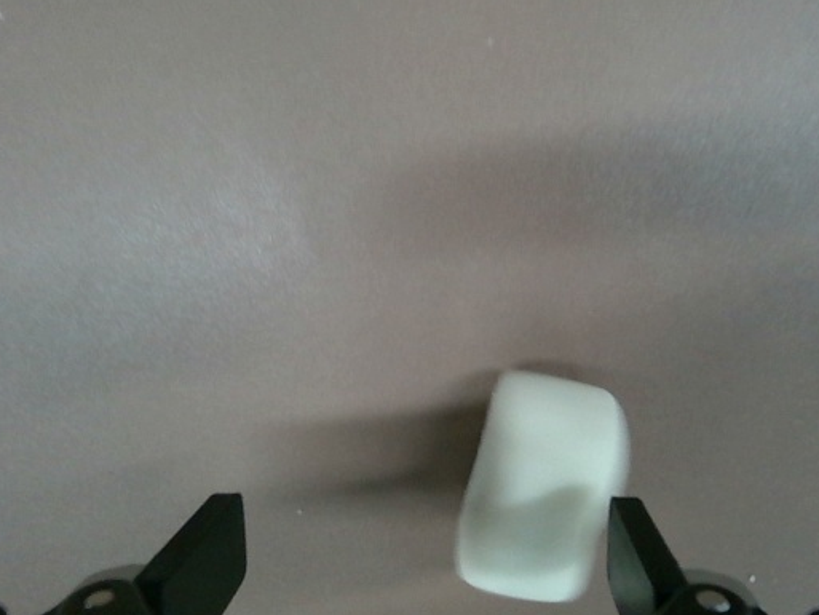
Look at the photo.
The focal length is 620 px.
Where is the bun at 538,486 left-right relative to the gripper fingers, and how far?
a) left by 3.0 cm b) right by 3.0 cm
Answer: b)
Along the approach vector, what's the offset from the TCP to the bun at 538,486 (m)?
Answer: 0.005 m
